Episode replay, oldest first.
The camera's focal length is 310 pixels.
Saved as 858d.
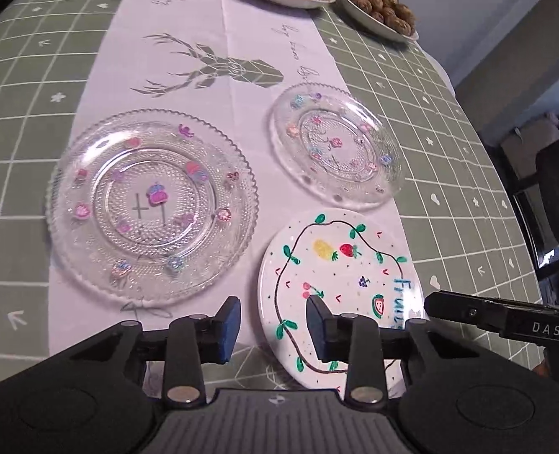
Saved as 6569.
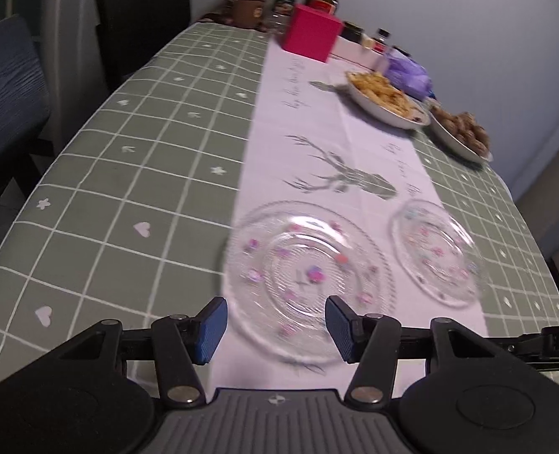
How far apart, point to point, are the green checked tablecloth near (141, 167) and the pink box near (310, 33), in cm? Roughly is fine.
59

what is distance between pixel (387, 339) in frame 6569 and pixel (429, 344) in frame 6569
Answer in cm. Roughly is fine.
2

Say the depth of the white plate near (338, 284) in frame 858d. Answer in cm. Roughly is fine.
23

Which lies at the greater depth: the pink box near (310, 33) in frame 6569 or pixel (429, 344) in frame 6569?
pink box near (310, 33) in frame 6569

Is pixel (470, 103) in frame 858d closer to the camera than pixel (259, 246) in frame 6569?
no

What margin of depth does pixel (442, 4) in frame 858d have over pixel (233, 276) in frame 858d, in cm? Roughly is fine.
69

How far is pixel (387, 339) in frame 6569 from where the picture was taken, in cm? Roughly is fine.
8

